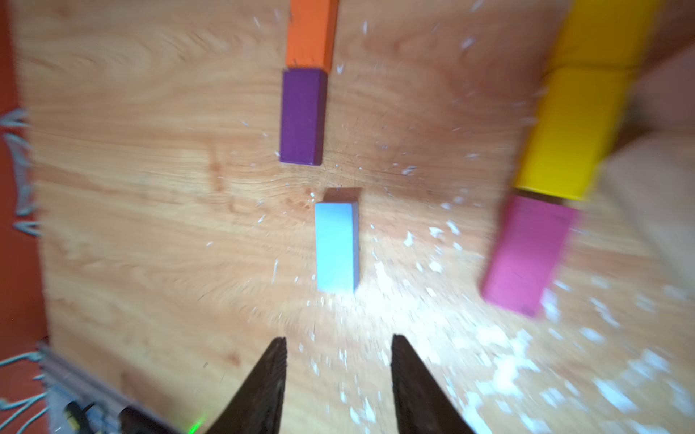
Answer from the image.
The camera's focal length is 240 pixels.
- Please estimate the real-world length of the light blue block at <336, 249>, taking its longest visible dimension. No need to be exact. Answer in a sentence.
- Taking its longest dimension, the light blue block at <336, 249> measures about 6 cm.
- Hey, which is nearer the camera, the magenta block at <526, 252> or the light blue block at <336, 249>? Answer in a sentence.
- In this photo, of the magenta block at <526, 252> and the light blue block at <336, 249>, the one closer to the camera is the magenta block.
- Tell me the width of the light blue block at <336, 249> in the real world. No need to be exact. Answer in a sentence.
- Edge to edge, the light blue block at <336, 249> spans 3 cm.
